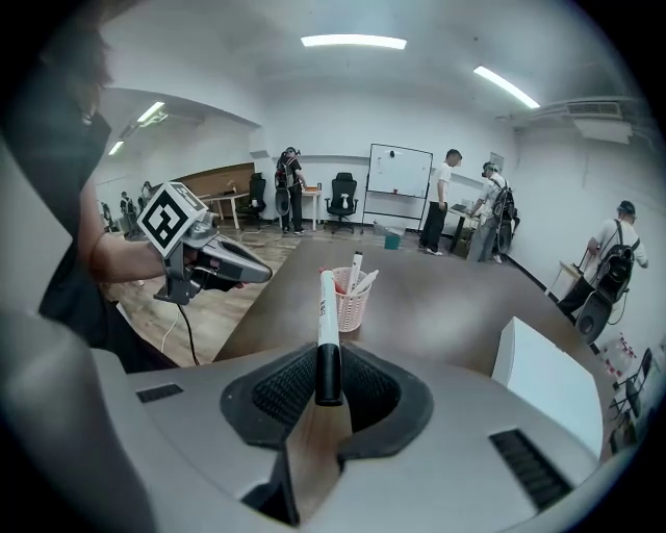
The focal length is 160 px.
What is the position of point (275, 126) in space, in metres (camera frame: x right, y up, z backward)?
(-1.144, 2.839, -2.514)

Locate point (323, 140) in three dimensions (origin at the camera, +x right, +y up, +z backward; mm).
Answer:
(-154, 2426, -2592)

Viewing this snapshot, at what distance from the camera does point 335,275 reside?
0.31 metres

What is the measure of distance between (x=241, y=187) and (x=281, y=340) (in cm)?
403.8

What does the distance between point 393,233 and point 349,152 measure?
180.8 centimetres

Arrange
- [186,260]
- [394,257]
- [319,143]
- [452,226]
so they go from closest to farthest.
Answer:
[186,260] < [394,257] < [319,143] < [452,226]

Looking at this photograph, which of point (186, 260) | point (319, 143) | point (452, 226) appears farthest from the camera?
point (452, 226)

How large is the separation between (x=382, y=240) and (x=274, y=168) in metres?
2.69

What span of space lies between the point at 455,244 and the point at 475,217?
641 mm

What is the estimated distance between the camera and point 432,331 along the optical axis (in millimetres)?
295

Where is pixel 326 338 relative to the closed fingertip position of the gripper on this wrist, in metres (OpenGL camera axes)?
(0.003, -0.006, -0.012)

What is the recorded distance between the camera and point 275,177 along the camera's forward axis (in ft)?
7.74

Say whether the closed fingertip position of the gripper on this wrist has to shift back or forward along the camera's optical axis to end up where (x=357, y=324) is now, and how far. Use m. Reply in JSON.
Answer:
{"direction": "forward", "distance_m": 0.191}

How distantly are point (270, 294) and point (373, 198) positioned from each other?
313.7 cm

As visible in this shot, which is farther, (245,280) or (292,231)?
(292,231)

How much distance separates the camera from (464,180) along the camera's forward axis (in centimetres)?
245.9

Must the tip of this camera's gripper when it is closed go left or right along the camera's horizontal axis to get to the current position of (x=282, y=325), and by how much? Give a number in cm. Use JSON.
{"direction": "left", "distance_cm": 9.3}

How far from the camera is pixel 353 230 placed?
10.358ft

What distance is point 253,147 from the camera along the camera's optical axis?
263.7 centimetres

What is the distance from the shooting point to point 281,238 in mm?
2703

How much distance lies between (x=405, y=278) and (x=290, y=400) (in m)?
0.48

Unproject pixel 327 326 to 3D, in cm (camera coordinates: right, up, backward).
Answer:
(-0.3, -5.2, -12.7)

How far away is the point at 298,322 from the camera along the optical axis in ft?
1.03

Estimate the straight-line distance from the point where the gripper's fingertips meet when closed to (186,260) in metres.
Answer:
0.21

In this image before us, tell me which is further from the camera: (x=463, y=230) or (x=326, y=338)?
(x=463, y=230)

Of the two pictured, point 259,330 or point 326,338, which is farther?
point 259,330

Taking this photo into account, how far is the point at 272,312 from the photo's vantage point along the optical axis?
330 millimetres
